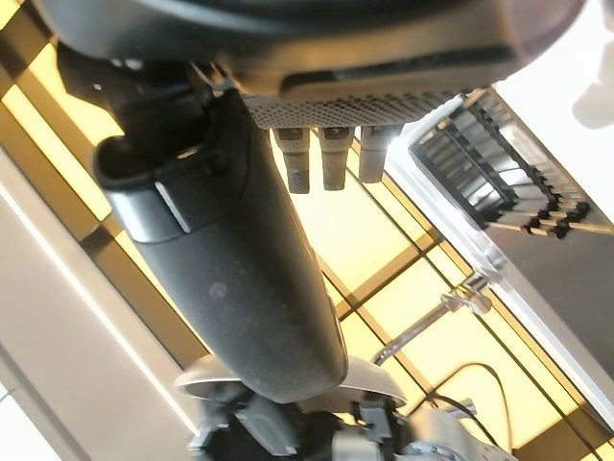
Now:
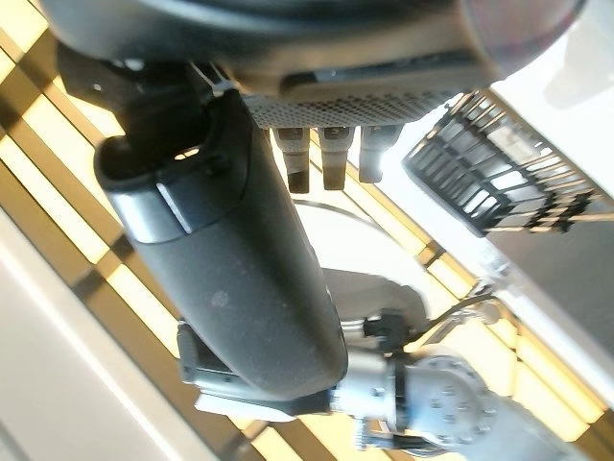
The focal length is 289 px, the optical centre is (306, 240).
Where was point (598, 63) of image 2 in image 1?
out of view
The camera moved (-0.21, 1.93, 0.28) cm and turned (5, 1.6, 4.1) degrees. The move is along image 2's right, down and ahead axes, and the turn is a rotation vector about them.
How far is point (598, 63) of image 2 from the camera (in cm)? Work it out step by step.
In image 1: out of view, so can't triangulate
Estimated depth ≈ 14.4 cm
